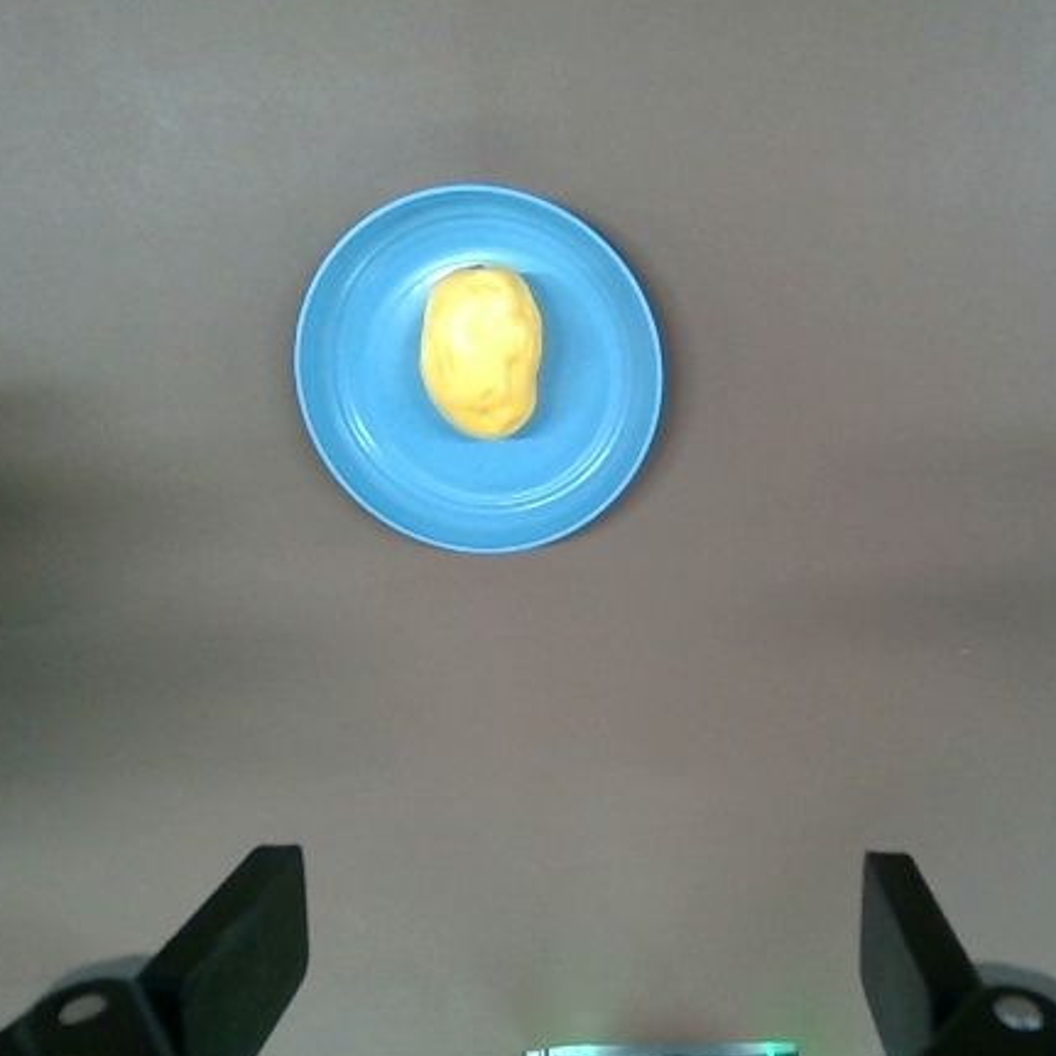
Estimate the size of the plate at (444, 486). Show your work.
Actual size ≈ 20.1 cm
Edges: (345, 235), (612, 502)
Size in pixels = √((612 − 345)² + (502 − 235)²) = 378 px
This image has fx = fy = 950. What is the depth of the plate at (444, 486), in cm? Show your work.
Depth = focal length × actual size / size in pixels = 950 × 20.1 / 378 = 50.5 cm
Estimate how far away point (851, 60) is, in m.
0.49
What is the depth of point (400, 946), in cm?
63.5
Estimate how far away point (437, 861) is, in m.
0.62
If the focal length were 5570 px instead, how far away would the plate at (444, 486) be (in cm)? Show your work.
Depth = focal length × actual size / size in pixels = 5570 × 20.1 / 378 = 296.2 cm
